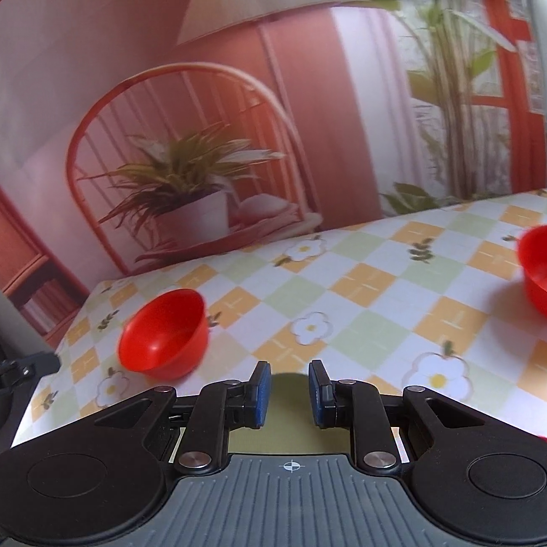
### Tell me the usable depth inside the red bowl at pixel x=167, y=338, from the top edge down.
4.8 cm

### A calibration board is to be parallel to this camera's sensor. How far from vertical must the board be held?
35°

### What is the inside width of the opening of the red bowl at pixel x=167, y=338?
10.6 cm

